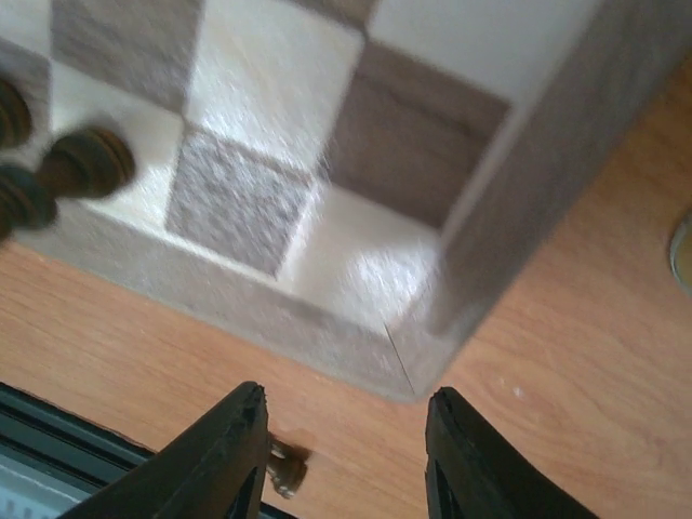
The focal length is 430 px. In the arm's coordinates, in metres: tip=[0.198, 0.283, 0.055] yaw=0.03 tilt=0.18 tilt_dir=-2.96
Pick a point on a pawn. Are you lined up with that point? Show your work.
Pawn: at (15, 107)
Going straight down, the gripper lands at: (366, 341)
Error right in the image ≈ -0.079 m
Error up in the image ≈ 0.060 m
Image right, in the arm's axes = (cos(yaw), sin(yaw)) = (cos(0.03), sin(0.03)) = (1.000, 0.030)
Image up, in the arm's axes = (-sin(yaw), cos(yaw)) = (-0.030, 1.000)
Move = error right × image right + error up × image up = -0.079 × (1.000, 0.030) + 0.060 × (-0.030, 1.000) = (-0.081, 0.058) m
Target = tip + move = (0.198, 0.283) + (-0.081, 0.058) = (0.117, 0.341) m
Length of the move = √((-0.081)² + 0.058²) = 0.100 m
Lined up (within 0.02 m)? 0.100 ≥ 0.02, so no
